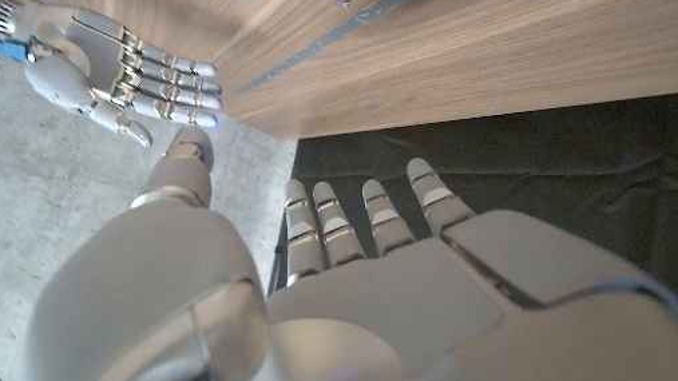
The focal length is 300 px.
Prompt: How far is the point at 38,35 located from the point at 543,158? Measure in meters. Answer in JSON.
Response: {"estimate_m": 0.610}

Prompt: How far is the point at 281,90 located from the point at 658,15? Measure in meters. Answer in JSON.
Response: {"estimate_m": 0.500}

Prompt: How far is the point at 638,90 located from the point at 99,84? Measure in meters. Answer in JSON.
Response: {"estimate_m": 0.587}

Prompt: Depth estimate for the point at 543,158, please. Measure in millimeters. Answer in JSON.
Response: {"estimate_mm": 430}

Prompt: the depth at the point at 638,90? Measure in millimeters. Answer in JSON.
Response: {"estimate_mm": 356}

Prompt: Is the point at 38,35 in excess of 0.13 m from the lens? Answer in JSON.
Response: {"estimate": true}

